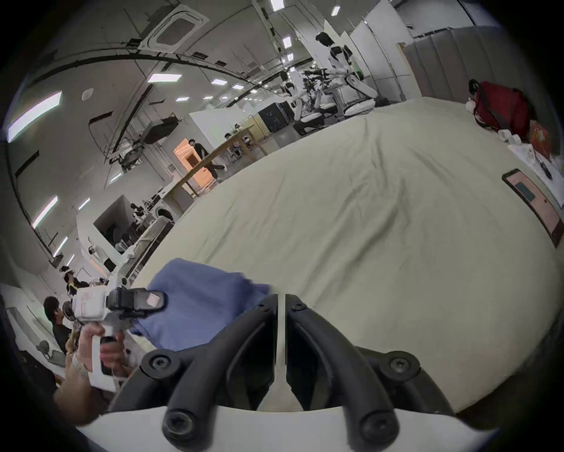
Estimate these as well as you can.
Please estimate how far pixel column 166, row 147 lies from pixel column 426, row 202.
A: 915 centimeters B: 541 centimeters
A
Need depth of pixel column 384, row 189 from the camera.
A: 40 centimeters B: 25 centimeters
B
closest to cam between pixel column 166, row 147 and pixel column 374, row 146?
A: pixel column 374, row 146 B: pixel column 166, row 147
A
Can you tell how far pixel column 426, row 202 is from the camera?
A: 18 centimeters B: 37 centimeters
A
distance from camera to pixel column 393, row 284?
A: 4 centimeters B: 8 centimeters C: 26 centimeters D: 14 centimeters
D
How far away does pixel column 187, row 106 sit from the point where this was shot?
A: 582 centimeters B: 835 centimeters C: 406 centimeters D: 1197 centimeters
A
